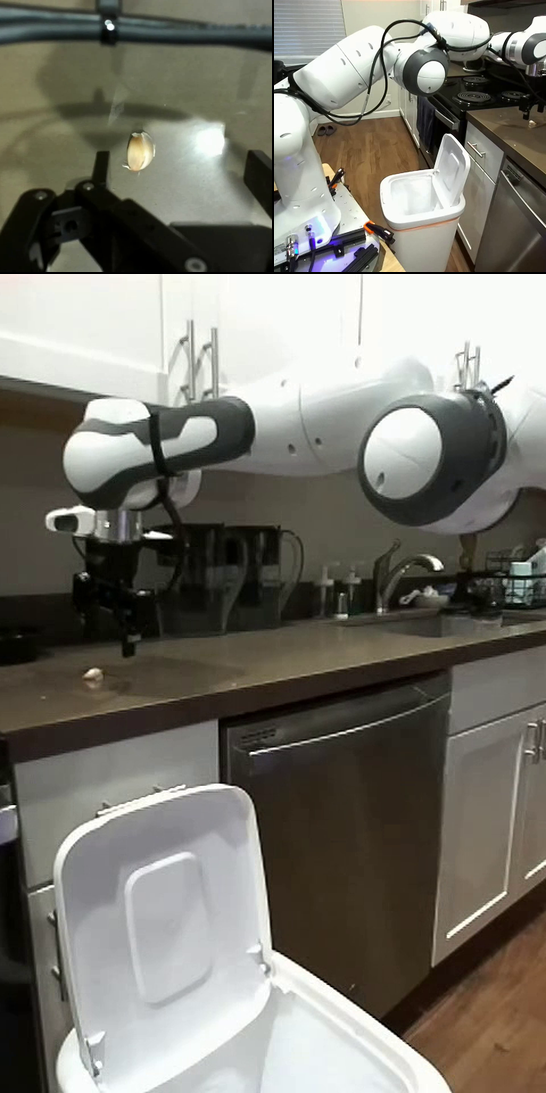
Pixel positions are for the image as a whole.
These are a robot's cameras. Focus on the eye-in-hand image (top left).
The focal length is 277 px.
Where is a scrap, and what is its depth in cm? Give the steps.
Location: (141, 151)
Edge pixels: (137, 171), (144, 131)
Apparent size = √((144 − 137)² + (171 − 131)²) = 41 px
Real size ≈ 3.2 cm
Distance = focal length × real size / apparent size = 277 × 3.2 / 41 = 21.6 cm
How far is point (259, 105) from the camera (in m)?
0.19
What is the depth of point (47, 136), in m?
0.23
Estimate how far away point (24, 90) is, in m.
0.22
